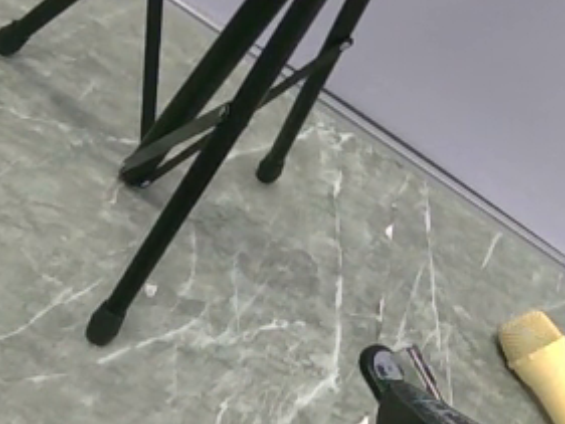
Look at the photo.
- camera to pixel (320, 179) distance pls
Use centimetres. Format: JSON
- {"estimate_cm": 66.7}
- Find which of pixel (196, 19) and pixel (181, 380) lies farther from the camera. Format: JSON
- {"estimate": "pixel (196, 19)"}
- pixel (381, 45) vs pixel (242, 37), which is further away
Format: JSON
- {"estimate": "pixel (381, 45)"}
- Who's farther from the camera here, pixel (354, 145) or pixel (61, 358)? Format: JSON
- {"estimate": "pixel (354, 145)"}
